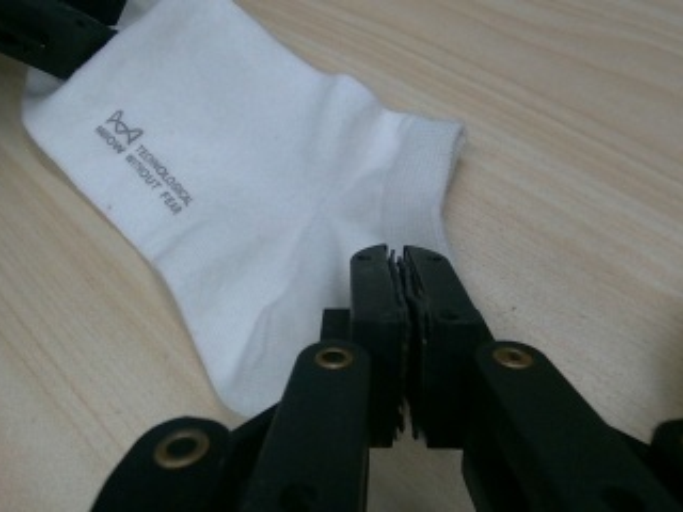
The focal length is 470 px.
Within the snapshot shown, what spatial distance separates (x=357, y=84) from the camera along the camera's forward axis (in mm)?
142

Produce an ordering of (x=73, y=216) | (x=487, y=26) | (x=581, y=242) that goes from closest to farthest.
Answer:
(x=581, y=242) < (x=73, y=216) < (x=487, y=26)

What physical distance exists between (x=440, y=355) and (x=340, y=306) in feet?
0.09

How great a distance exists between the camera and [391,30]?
6.51 inches

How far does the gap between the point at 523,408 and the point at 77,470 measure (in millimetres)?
100

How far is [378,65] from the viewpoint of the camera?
0.16 meters

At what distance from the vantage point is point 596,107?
14.0cm

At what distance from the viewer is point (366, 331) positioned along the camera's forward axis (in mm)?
74

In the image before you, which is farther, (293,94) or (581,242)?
(293,94)

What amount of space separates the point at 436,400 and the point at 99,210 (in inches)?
4.50

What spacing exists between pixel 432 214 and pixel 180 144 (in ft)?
0.25

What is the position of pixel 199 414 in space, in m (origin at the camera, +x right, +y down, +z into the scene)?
(-0.030, 0.033, 0.098)

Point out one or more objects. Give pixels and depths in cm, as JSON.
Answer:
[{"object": "white sock", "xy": [255, 214], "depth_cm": 11.6}]

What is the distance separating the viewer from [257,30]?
16.4 cm

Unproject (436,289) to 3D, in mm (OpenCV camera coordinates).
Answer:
(17, 6, 80)

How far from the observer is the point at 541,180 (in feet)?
0.42

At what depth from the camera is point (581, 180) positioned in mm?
128
